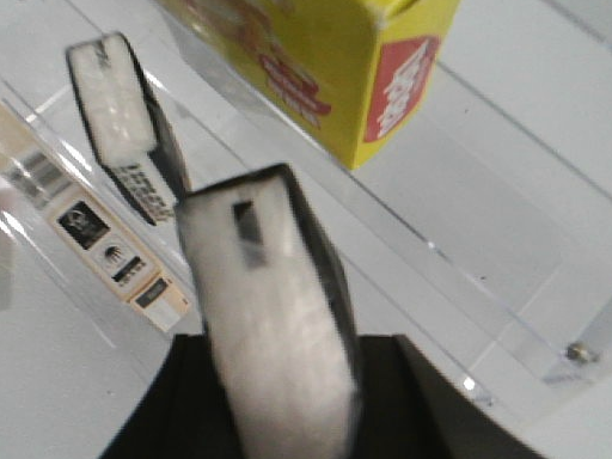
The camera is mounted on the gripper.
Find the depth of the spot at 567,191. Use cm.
38.7
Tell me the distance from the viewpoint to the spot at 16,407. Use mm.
331
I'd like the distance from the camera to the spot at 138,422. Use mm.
90
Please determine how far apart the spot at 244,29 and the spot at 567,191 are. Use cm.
27.3
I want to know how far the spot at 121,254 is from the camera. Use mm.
271
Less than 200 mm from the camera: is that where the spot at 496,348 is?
No.
